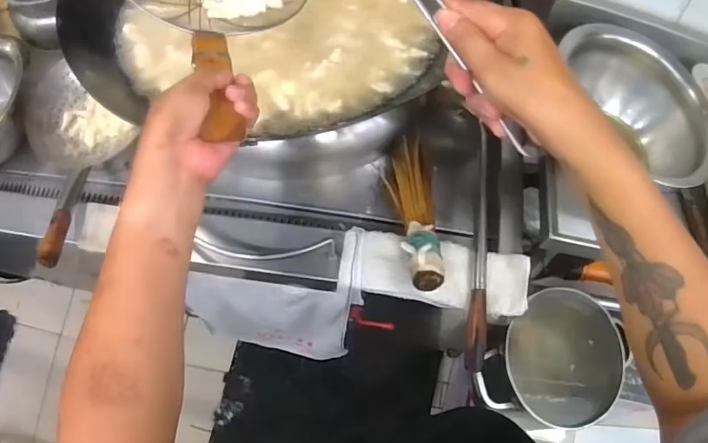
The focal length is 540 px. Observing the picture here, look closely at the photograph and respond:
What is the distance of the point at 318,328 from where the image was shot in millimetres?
988

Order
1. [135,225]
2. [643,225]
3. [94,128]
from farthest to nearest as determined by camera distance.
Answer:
[94,128]
[135,225]
[643,225]

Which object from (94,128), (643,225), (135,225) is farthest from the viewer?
(94,128)

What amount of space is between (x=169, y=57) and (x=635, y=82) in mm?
759

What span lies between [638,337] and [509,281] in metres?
0.439

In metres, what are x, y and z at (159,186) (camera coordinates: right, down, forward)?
(-0.141, -0.027, 0.371)

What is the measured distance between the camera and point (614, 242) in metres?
0.334

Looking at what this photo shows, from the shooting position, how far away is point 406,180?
87.2 cm

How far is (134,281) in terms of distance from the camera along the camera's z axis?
35.1 cm

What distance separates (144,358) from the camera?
0.342 meters

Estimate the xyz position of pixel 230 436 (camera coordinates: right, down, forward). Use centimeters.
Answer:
(-33.4, 59.3, 136.2)

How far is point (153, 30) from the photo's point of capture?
2.659 ft

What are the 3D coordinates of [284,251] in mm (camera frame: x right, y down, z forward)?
(-97, 41, 735)

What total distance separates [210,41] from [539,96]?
14.03 inches

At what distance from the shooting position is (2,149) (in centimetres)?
86.2

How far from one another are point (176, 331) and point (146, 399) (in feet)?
0.192

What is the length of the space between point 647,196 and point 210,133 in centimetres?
31.9

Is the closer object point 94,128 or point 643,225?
point 643,225

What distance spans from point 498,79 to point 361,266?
481mm

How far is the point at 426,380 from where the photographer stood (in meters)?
1.480

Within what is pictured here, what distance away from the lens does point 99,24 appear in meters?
0.733

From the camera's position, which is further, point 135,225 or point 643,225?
point 135,225
